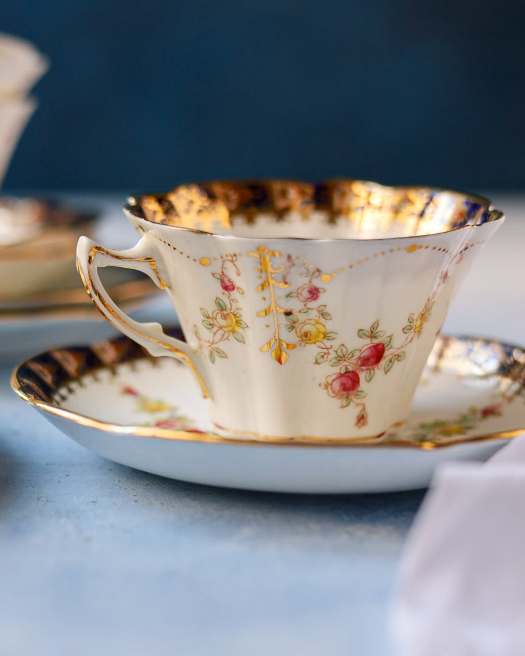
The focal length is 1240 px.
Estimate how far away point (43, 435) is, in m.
0.307
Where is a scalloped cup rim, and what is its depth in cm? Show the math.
Location: (464, 196)
Endpoints: (125, 209), (503, 214)
Apparent span = sqrt((503 - 125)**2 + (214 - 209)**2) = 378 px
Physical span ~ 9.0 cm
Distance = focal length * physical span / apparent span = 1240 * 9.0 / 378 = 29.5 cm
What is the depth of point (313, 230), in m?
0.347
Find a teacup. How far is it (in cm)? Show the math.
Location: (300, 295)
Endpoints: (93, 298), (454, 292)
Apparent span = sqrt((454 - 93)**2 + (298 - 292)**2) = 361 px
Physical span ~ 8.3 cm
Distance = focal length * physical span / apparent span = 1240 * 8.3 / 361 = 28.5 cm
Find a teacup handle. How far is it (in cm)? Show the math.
Location: (116, 314)
Endpoints: (86, 237), (204, 396)
Apparent span = sqrt((204 - 86)**2 + (396 - 237)**2) = 198 px
Physical span ~ 4.6 cm
Distance = focal length * physical span / apparent span = 1240 * 4.6 / 198 = 28.8 cm
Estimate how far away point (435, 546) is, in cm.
22.3
